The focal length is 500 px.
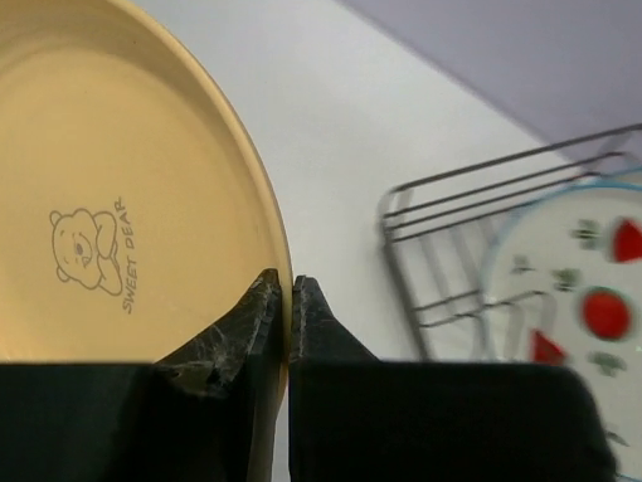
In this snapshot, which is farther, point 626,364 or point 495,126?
point 495,126

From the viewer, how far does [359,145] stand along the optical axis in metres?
0.481

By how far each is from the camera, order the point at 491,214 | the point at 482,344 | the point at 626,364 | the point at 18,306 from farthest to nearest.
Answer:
1. the point at 491,214
2. the point at 482,344
3. the point at 626,364
4. the point at 18,306

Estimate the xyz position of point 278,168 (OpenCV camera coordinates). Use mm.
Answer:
(-39, -68, 460)

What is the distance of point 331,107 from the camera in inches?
19.18

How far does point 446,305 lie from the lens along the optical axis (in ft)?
1.473

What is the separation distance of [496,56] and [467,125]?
73mm

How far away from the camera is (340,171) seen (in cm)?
46.9

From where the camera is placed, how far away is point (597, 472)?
0.100 feet

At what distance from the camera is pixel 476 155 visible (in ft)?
1.635

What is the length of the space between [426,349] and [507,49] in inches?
11.00

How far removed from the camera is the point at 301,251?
44.2cm

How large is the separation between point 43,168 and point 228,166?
8.7cm

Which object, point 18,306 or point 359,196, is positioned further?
point 359,196

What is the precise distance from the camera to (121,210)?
0.197 meters

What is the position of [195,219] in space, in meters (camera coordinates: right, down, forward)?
(-0.048, -0.008, 0.188)

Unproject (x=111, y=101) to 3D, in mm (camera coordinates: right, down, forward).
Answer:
(-81, -54, 186)

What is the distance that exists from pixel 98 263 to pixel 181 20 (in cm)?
36.7

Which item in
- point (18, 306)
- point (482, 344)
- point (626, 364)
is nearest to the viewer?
point (18, 306)

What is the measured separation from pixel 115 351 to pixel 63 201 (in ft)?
0.220

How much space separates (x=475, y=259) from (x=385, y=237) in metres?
0.088

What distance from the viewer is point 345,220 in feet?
1.499

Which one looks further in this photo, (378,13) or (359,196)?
(378,13)
